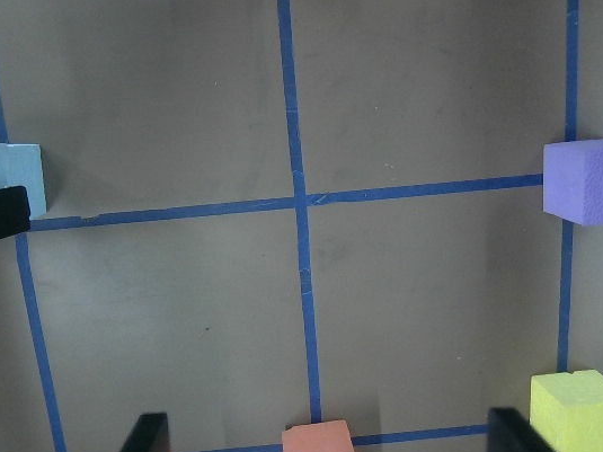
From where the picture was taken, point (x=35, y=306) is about 46cm away.
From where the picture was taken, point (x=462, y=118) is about 45cm away.
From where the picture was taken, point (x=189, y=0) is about 42cm away.
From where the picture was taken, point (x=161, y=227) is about 45cm away.
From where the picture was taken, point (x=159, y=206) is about 45cm away.
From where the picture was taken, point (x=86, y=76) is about 43cm away.
